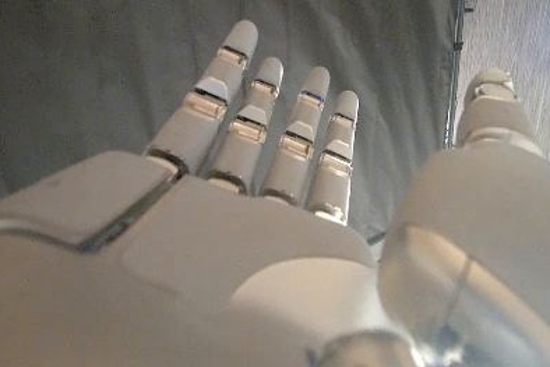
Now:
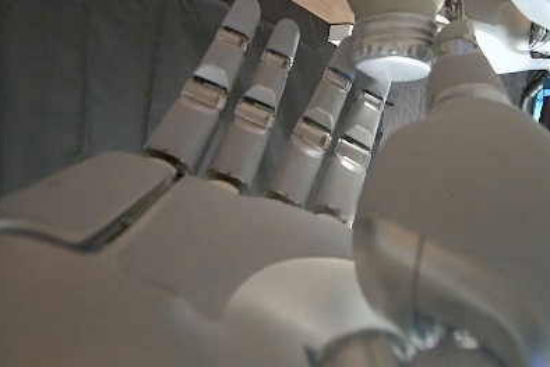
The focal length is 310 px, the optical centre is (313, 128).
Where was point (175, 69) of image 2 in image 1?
[257, 10]
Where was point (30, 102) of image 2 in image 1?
[157, 59]
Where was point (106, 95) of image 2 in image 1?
[208, 44]
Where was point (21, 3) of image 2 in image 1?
out of view
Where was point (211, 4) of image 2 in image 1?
out of view
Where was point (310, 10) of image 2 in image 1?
out of view
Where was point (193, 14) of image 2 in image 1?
out of view
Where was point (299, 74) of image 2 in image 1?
out of view
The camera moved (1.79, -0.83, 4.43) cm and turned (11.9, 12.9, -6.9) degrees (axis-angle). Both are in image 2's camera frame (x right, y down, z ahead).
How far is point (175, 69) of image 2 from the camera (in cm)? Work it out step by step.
In image 1: (257, 10)
Lens distortion: small, but non-square pixels can throw off triangulation
Depth ≈ 52.8 cm
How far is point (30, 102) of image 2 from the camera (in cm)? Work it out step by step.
In image 1: (157, 59)
Lens distortion: small, but non-square pixels can throw off triangulation
Depth ≈ 40.3 cm
